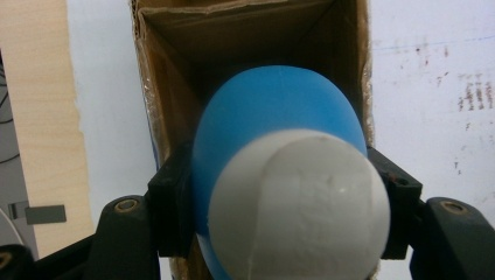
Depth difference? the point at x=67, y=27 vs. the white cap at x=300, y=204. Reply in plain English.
The point at x=67, y=27 is farther by 20.1 centimetres.

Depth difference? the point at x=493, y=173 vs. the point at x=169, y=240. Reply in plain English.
The point at x=493, y=173 is farther by 21.2 centimetres.

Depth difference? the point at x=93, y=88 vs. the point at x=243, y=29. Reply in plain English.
The point at x=93, y=88 is farther by 11.8 centimetres.

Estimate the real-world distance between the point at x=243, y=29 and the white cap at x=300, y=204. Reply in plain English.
About 11.3 centimetres apart.

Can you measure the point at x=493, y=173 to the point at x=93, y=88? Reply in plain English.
Somewhere around 44.5 centimetres.

